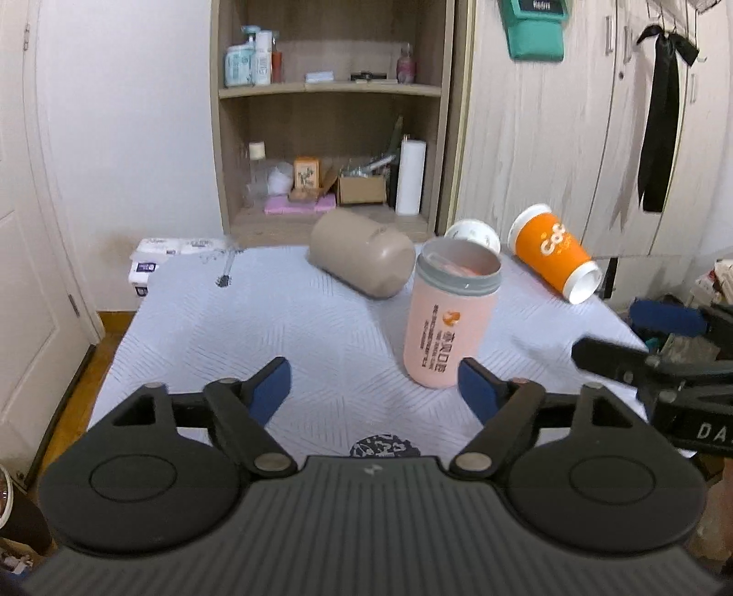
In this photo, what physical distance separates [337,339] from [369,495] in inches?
10.57

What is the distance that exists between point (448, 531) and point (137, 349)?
340 mm

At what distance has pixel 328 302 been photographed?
365mm

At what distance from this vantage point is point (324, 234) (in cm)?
37.7

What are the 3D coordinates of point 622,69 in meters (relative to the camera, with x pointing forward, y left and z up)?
(0.526, -0.598, 0.502)

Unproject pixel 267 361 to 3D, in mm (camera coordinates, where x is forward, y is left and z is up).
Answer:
(286, 90, -70)

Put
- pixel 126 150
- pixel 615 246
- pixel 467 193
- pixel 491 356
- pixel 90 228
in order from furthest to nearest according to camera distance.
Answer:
pixel 90 228, pixel 126 150, pixel 615 246, pixel 467 193, pixel 491 356

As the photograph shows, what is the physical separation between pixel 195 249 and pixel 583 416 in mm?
1003

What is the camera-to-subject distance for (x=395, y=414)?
24.9 centimetres

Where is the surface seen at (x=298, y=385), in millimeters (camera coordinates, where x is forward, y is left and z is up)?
(267, 59, -85)

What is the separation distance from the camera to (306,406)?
25.0 cm

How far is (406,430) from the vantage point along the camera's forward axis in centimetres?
23.6

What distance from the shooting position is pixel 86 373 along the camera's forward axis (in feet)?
3.404

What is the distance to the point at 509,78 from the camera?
0.551m

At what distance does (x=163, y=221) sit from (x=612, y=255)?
57.66 inches

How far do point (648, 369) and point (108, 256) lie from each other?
4.945 feet

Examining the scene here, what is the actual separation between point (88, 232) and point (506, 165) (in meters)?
1.431

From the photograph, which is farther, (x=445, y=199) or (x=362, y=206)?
(x=362, y=206)

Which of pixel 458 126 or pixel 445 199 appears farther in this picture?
pixel 445 199

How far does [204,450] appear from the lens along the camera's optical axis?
59 mm

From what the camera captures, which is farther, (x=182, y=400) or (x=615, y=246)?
(x=615, y=246)

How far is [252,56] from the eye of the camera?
563 millimetres

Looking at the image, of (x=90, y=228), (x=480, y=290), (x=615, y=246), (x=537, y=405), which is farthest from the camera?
(x=90, y=228)
